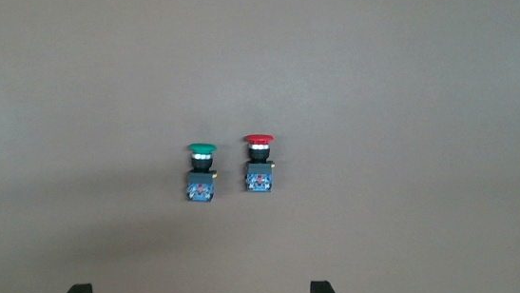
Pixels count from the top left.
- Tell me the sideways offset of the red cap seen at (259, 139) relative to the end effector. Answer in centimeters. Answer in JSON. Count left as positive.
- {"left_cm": -5.8}
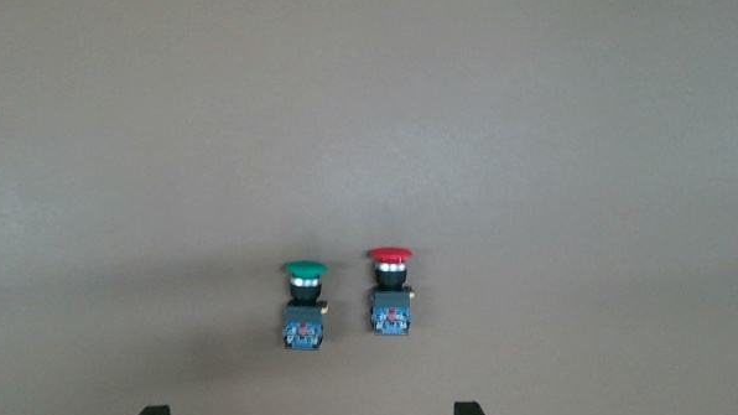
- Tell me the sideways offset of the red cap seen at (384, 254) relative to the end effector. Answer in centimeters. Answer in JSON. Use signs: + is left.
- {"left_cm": -5.0}
